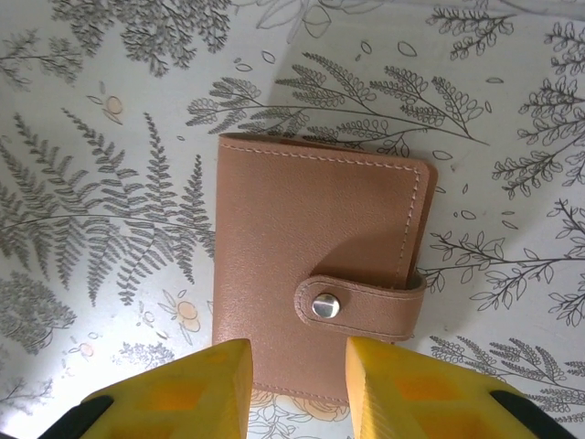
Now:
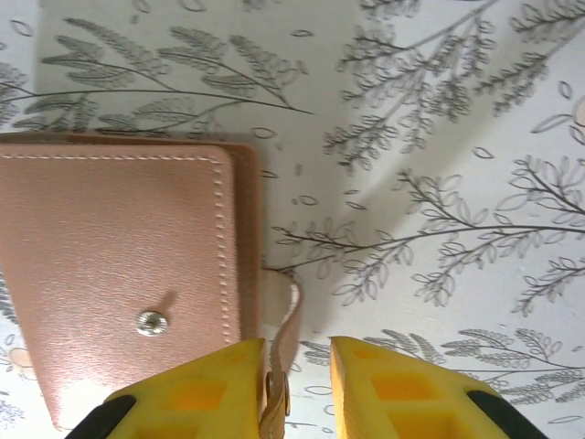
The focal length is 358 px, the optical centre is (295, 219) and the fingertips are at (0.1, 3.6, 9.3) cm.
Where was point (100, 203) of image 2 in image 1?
[315, 193]
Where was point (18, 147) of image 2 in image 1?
[267, 145]
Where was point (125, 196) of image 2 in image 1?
[338, 190]
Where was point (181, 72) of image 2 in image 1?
[385, 101]
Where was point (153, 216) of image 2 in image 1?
[355, 209]
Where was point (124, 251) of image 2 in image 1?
[324, 233]
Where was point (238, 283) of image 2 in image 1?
[407, 275]
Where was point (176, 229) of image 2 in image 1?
[372, 221]
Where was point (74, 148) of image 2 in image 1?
[308, 150]
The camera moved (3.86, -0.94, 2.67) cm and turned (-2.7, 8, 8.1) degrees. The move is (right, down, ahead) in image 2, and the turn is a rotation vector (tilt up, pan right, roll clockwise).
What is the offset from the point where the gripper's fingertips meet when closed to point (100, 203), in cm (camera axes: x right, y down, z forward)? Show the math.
Match in image 1: (315, 193)
Lens distortion: small
With the camera's turn undone = (315, 193) rotated by (2.7, -8, -8.1) degrees = (260, 177)
Parallax in x = 260 − 100 = 160 px
Pixels from centre = 260 − 295 = -35 px
Depth = (focal length × move right − pixels from centre × move ahead) ÷ parallax = (358 × 3.86 − (-35) × 2.67) ÷ 160 = (1381.88 − (-93.45)) ÷ 160 = 1475.33 ÷ 160 = 9.2 cm
Right of the camera = (x − centre x) × depth ÷ focal length = (100 − 295) × 9.2 ÷ 358 = -5.0 cm
Down from the camera = (y − centre y) × depth ÷ focal length = (203 − 219) × 9.2 ÷ 358 = -0.4 cm
From the fingertips = (right, down, depth) − fingertips = (-5.0, -0.4, 9.2) − (0.1, 3.6, 9.3) = (-5.1, -4.0, -0.1) cm
Between the fingers? no
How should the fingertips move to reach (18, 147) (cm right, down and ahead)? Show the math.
Match in image 1: (267, 145)
Lens distortion: small
With the camera's turn undone = (267, 145) rotated by (2.7, -8, -8.1) degrees = (204, 134)
Parallax in x = 204 − 18 = 186 px
Pixels from centre = 204 − 295 = -91 px
Depth = (focal length × move right − pixels from centre × move ahead) ÷ parallax = (358 × 3.86 − (-91) × 2.67) ÷ 186 = (1381.88 − (-242.97)) ÷ 186 = 1624.85 ÷ 186 = 8.7 cm
Right of the camera = (x − centre x) × depth ÷ focal length = (18 − 295) × 8.7 ÷ 358 = -6.7 cm
Down from the camera = (y − centre y) × depth ÷ focal length = (147 − 219) × 8.7 ÷ 358 = -1.7 cm
From the fingertips = (right, down, depth) − fingertips = (-6.7, -1.7, 8.7) − (0.1, 3.6, 9.3) = (-6.8, -5.3, -0.6) cm
Between the fingers? no
